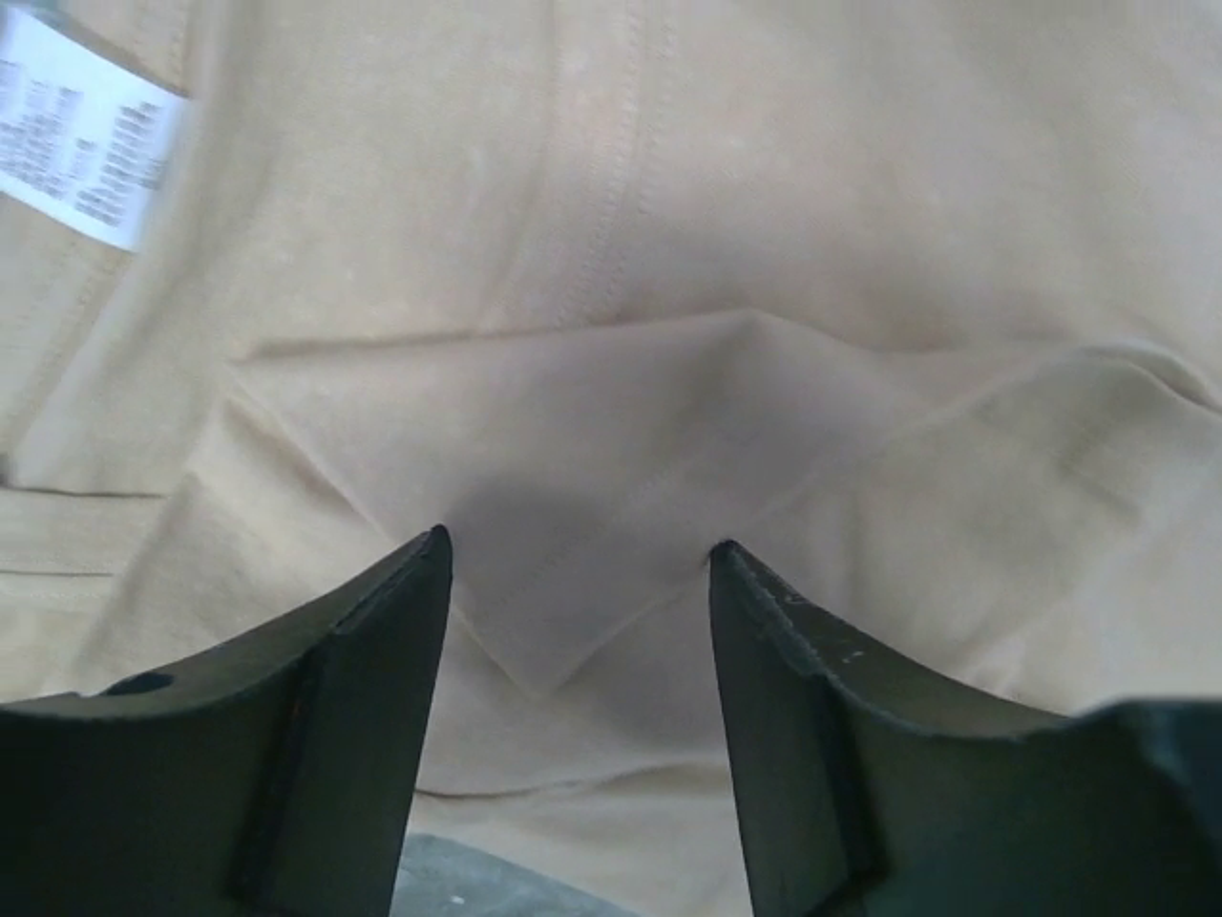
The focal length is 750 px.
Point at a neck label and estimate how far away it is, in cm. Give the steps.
Location: (88, 125)
Opposite edges: (33, 208), (106, 61)
Apparent size = √((106 − 33)² + (208 − 61)²) = 164 px
True size ≈ 3.1 cm
Distance from the camera = focal length × true size / apparent size = 750 × 3.1 / 164 = 14.2 cm
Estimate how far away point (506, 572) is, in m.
0.171
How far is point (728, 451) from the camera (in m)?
0.163
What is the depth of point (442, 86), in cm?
13.8
